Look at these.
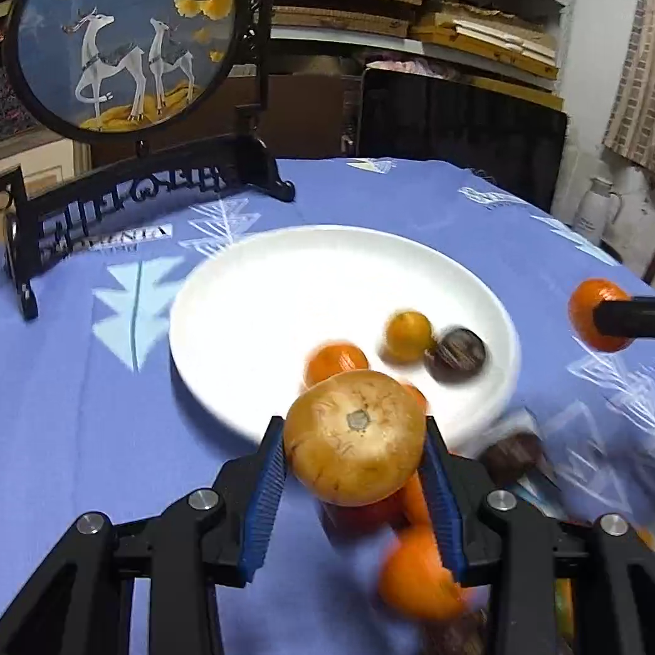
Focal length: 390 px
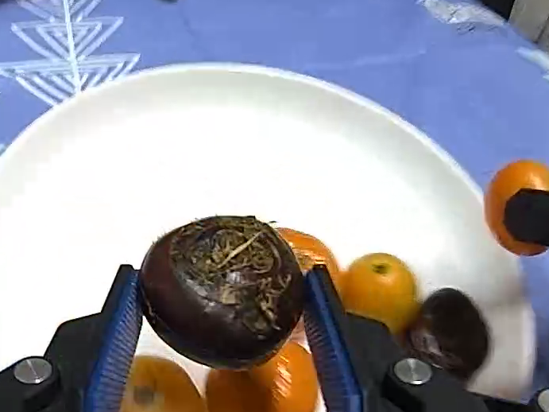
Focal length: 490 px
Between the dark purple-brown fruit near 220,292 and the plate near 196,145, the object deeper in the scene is the plate.
